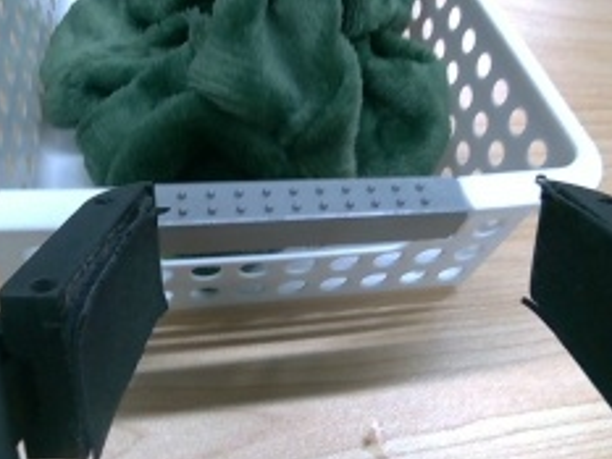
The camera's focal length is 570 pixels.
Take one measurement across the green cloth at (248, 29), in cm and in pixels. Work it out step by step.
True size ≈ 14.5 cm
Edges: (54, 37), (409, 23)
Size in the image = √((409 - 54)² + (37 - 23)²) = 355 px
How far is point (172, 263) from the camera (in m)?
0.160
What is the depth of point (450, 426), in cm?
18.1
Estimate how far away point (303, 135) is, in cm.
15.6
